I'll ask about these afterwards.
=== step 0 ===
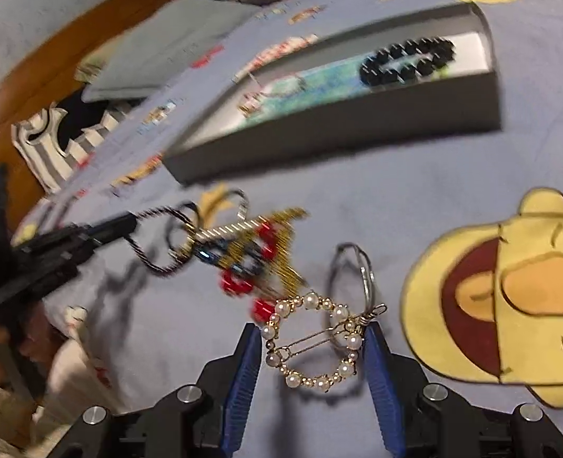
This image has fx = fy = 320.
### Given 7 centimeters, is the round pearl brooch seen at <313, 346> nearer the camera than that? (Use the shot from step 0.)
No.

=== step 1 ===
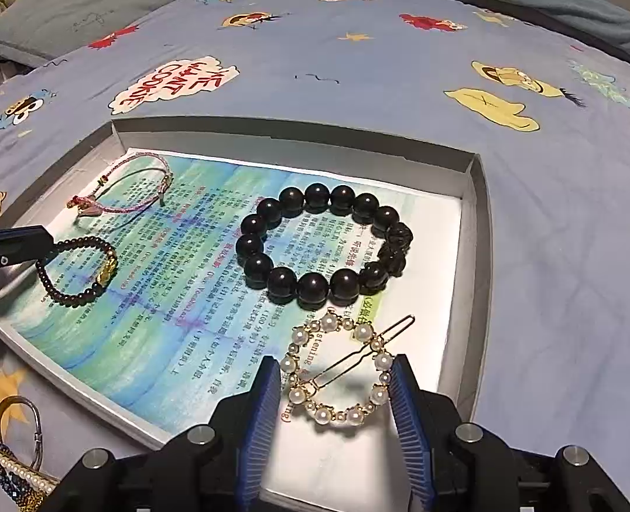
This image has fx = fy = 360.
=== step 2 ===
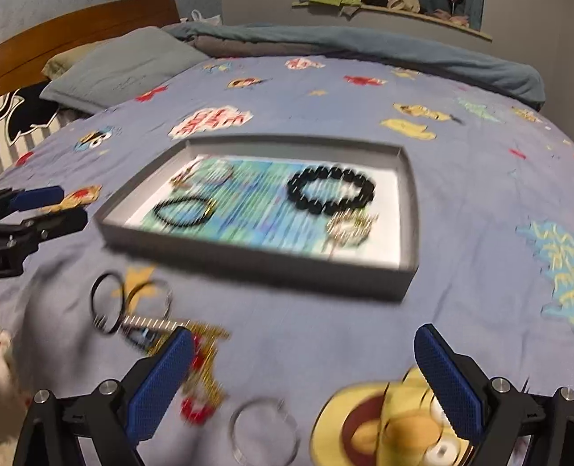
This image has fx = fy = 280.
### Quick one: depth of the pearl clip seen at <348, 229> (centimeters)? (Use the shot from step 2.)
23.4

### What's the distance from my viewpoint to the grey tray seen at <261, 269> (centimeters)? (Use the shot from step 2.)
19.2

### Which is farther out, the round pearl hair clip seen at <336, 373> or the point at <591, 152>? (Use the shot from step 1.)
point at <591, 152>

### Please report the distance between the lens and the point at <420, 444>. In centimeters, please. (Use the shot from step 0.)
5.5

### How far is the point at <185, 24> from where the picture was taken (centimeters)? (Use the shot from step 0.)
103.1

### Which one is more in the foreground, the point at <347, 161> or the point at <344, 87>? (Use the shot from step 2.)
point at <347, 161>

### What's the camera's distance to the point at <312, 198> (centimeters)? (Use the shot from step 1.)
20.4

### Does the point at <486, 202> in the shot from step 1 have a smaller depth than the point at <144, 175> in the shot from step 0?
Yes.

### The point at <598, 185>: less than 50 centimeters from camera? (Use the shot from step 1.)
Yes.

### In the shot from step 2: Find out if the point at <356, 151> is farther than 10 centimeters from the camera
Yes.

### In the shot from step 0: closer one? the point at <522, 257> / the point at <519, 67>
point at <522, 257>

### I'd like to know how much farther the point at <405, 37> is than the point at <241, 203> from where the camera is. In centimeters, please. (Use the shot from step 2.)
60.0

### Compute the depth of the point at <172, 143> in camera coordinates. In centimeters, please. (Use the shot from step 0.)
32.0

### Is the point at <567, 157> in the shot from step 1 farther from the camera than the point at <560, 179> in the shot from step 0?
Yes.

